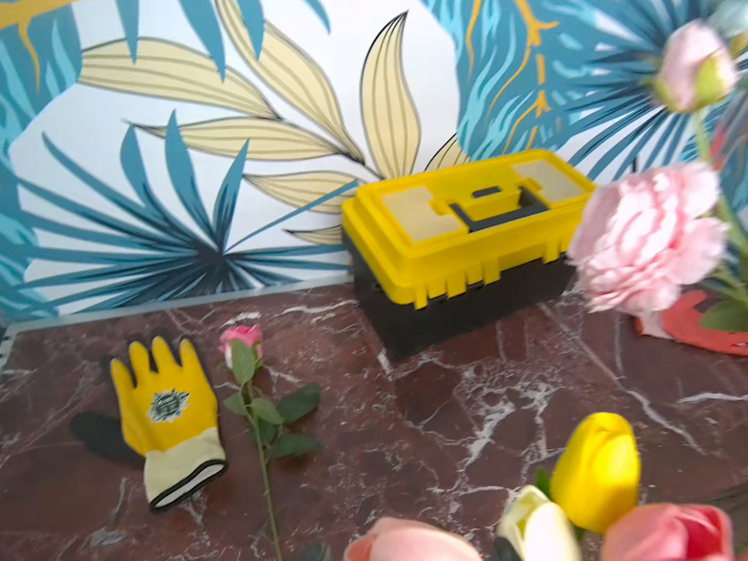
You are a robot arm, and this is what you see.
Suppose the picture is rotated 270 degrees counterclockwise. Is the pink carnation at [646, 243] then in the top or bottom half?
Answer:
bottom
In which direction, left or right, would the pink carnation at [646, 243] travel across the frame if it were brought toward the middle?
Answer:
left
